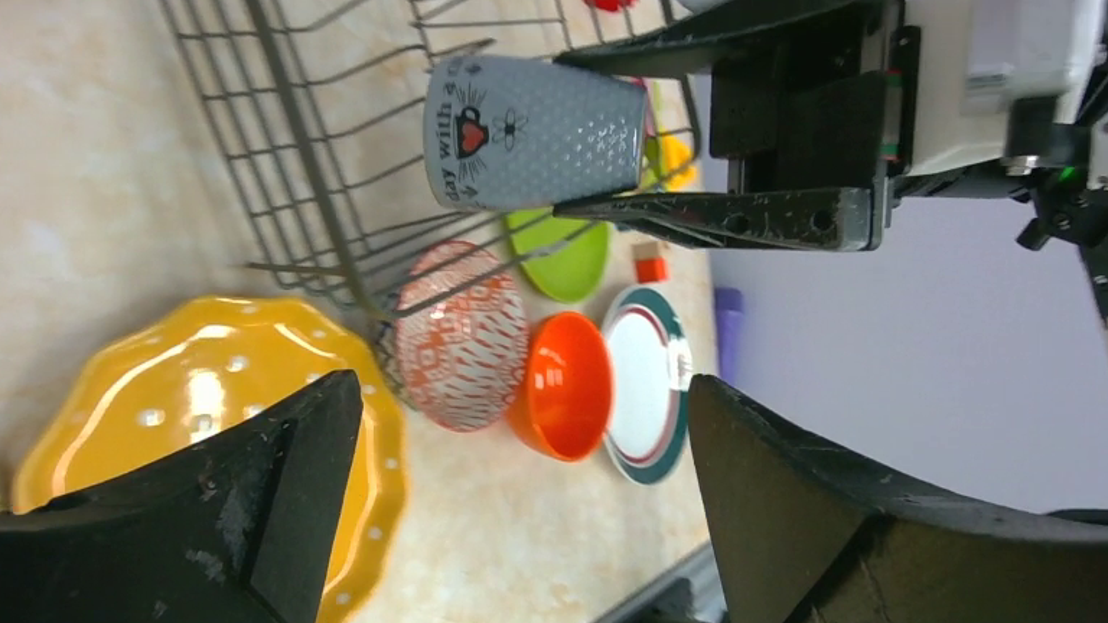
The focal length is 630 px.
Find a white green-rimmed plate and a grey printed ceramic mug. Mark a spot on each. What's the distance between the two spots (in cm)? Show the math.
White green-rimmed plate: pixel (642, 330), depth ≈ 65.8 cm
Grey printed ceramic mug: pixel (533, 121), depth ≈ 24.8 cm
Difference across the image ≈ 15.8 cm
Depth difference = 65.8 - 24.8 = 41.0 cm
Distance = √(difference across the image² + depth difference²) = √(15.8² + 41.0²) = 43.9 cm
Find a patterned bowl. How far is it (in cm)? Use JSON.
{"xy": [465, 339], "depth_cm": 44.0}
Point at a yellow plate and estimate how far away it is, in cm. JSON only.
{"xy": [231, 354], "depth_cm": 31.6}
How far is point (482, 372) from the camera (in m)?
0.435
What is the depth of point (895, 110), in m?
0.205
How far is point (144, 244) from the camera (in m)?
0.299
